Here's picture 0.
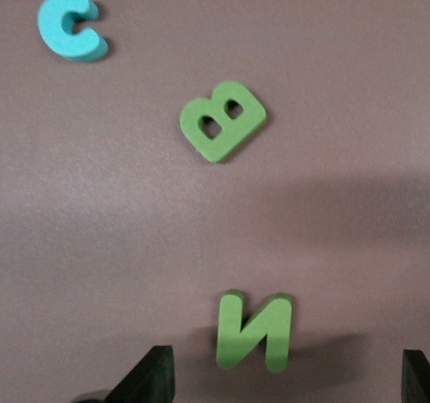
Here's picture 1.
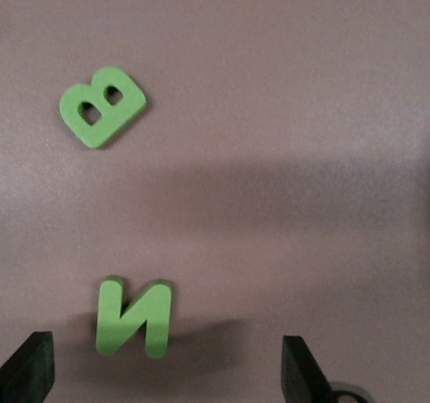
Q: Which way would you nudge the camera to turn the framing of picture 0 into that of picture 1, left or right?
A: right
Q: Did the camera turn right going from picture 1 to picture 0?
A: no
